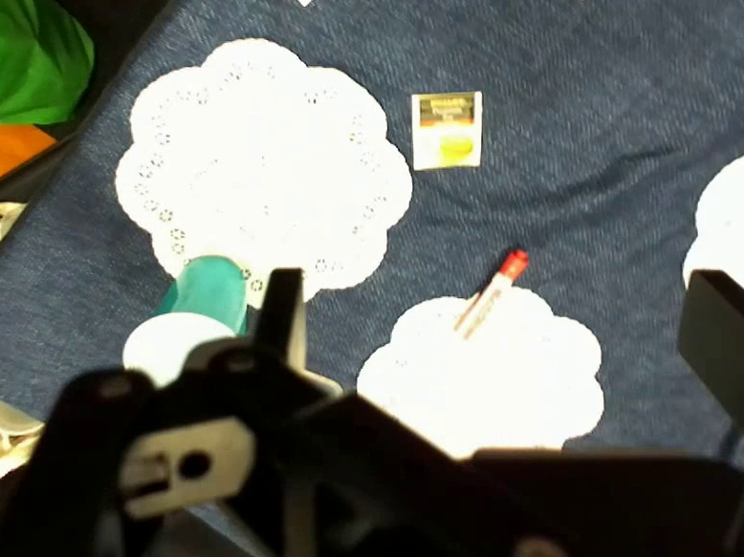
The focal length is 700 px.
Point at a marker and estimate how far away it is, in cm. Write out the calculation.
Location: (492, 297)
Endpoints: (459, 335), (524, 250)
Apparent span = √((524 − 459)² + (335 − 250)²) = 107 px
Actual span ≈ 10.1 cm
Depth = focal length × actual span / apparent span = 700 × 10.1 / 107 = 66.1 cm
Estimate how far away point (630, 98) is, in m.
0.58
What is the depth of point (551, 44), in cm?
56.0
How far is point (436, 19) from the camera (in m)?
0.55
